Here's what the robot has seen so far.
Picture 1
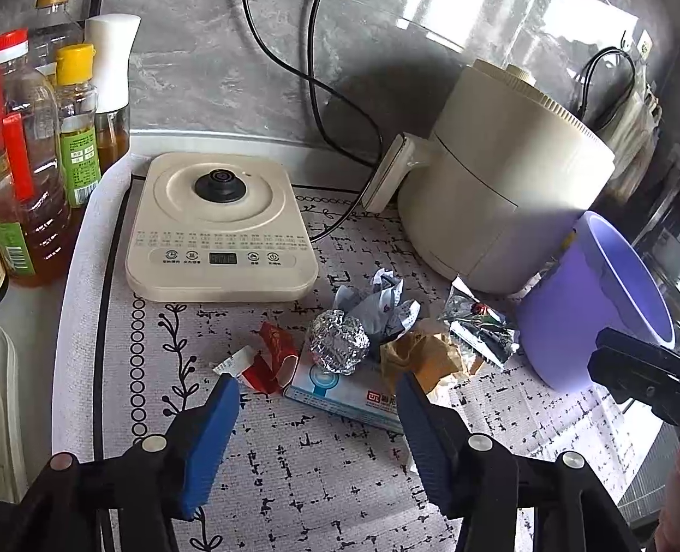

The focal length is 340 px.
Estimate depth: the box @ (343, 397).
approximately 9.0 inches
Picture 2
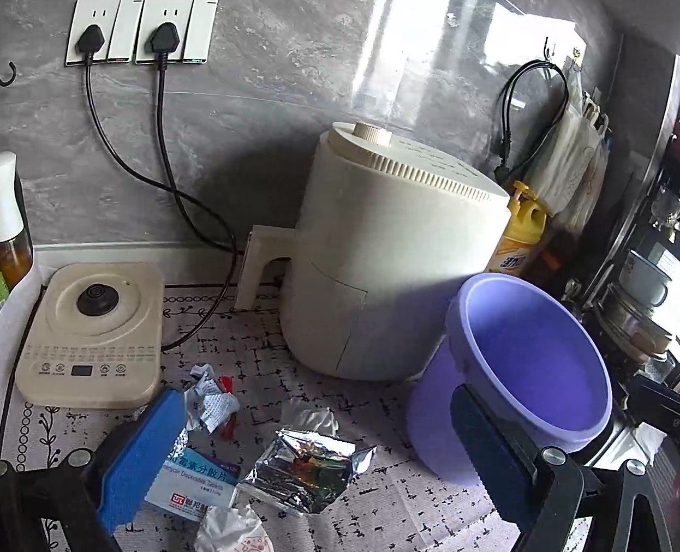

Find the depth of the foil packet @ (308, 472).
approximately 9.4 inches
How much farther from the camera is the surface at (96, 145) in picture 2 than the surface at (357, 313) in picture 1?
1.8 inches
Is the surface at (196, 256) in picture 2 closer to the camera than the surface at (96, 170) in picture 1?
nope
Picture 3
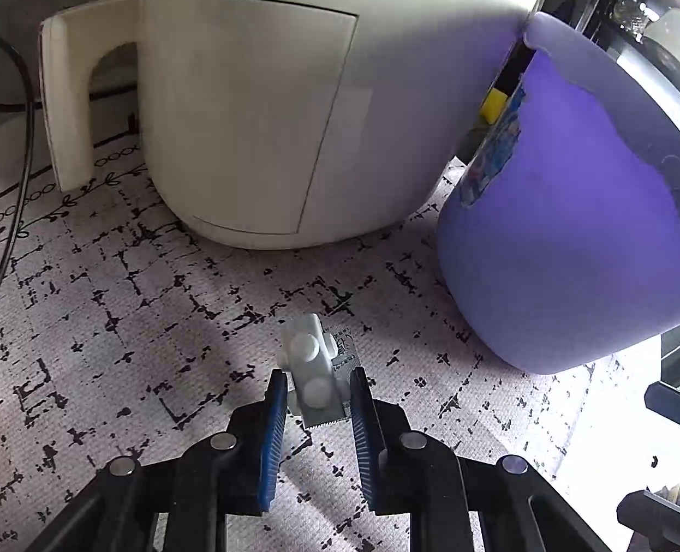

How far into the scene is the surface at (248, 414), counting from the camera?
approximately 3.5 inches
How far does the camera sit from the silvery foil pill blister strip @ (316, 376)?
approximately 4.7 inches
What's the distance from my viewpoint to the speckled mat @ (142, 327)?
approximately 5.6 inches
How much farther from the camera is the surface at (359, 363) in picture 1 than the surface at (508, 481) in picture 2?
7.3 inches
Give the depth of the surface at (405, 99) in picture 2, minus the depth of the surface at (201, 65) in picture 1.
5.0 inches
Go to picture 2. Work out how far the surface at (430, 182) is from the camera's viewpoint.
approximately 10.3 inches
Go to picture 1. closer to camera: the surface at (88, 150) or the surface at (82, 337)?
the surface at (82, 337)
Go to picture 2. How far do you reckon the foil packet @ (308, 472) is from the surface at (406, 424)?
approximately 6.1 inches
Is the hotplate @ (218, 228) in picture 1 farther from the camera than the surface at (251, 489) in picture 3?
yep
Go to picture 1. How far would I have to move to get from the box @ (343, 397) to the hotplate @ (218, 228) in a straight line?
approximately 7.5 inches
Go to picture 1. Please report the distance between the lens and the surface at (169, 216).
approximately 11.3 inches
